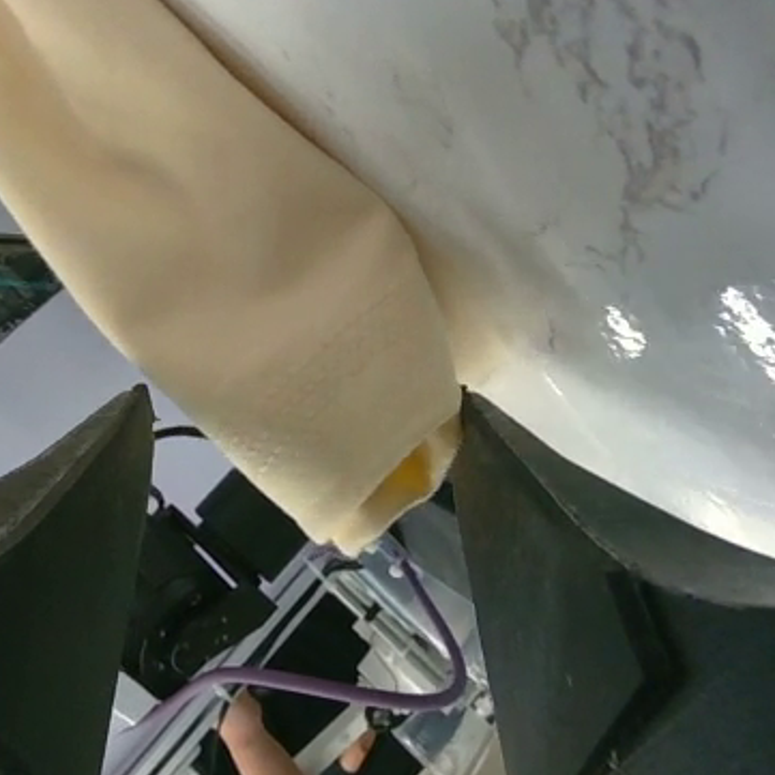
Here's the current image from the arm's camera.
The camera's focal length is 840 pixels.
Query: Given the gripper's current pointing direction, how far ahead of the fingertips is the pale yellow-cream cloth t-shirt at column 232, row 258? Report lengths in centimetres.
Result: 1.8 centimetres.
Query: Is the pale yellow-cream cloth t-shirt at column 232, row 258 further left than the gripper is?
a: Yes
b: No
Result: a
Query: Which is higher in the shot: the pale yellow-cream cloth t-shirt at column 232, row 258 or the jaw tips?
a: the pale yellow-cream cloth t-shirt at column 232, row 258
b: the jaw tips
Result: a
